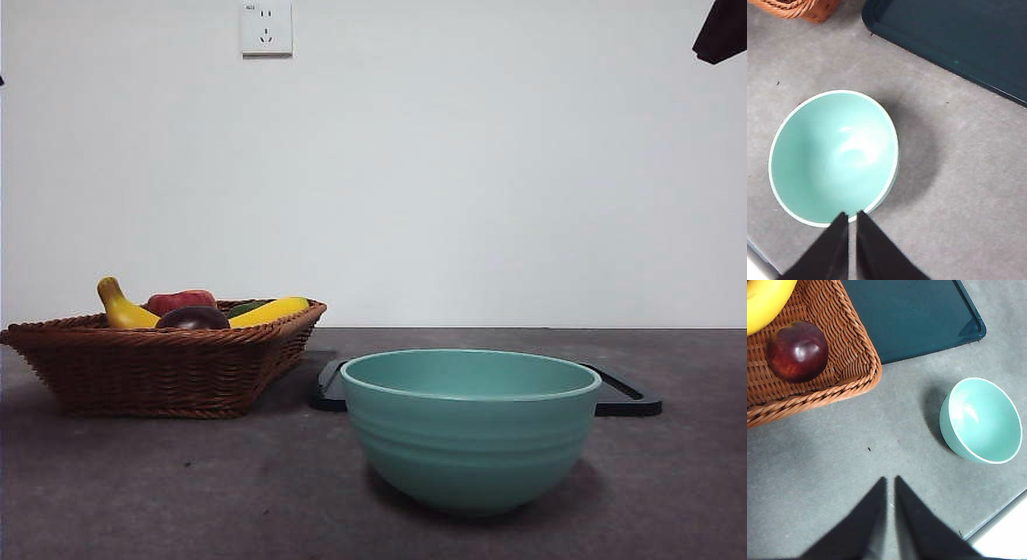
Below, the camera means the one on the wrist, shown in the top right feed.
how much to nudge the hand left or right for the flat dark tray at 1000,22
Right 14.1 centimeters

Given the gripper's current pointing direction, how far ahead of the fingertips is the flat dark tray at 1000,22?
24.6 centimeters

